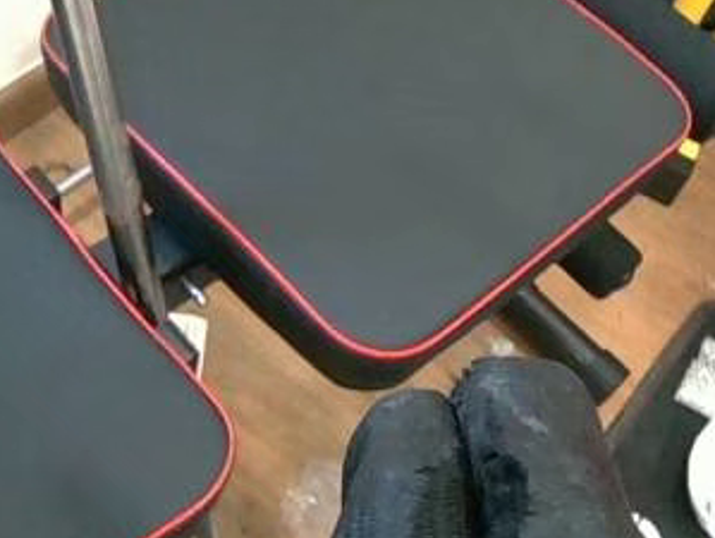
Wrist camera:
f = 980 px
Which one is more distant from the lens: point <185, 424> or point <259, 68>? Point <259, 68> is further away.
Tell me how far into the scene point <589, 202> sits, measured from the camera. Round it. Looks like 0.50 meters.
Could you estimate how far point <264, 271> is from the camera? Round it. About 0.45 meters from the camera.
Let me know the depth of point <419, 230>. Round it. About 0.47 meters.
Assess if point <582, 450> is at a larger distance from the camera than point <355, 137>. No.
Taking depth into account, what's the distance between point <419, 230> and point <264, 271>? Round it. Best guess: 0.08 meters.
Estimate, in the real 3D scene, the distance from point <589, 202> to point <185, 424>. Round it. Just about 0.24 meters.
